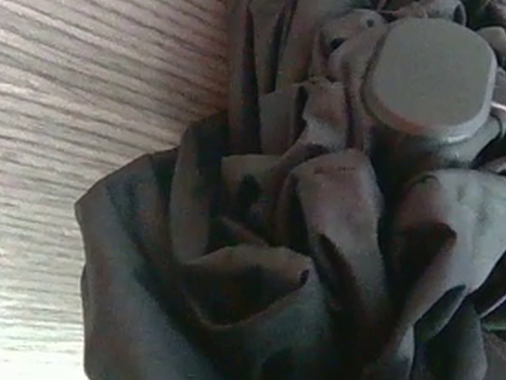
The depth of the black fabric compact umbrella is 9.1 cm.
For the smooth oval cap, the width is 1.6 cm.
